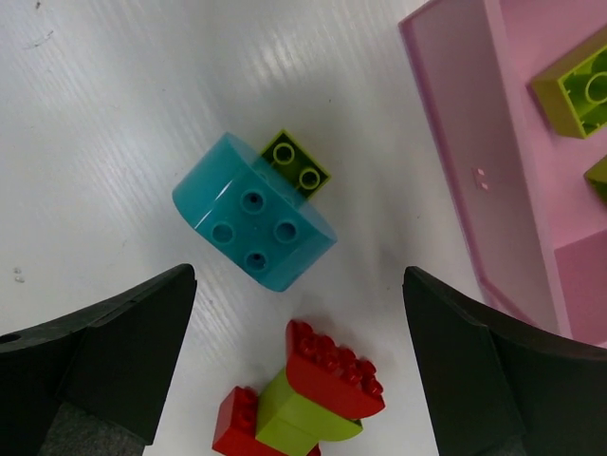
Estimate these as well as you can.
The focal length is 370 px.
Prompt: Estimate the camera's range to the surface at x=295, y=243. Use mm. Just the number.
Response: 140

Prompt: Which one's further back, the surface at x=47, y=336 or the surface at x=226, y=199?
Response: surface at x=226, y=199

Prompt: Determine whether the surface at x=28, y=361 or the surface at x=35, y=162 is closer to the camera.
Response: surface at x=28, y=361

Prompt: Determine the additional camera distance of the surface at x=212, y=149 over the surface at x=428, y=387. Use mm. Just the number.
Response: 24

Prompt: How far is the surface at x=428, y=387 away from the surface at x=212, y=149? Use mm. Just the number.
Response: 111

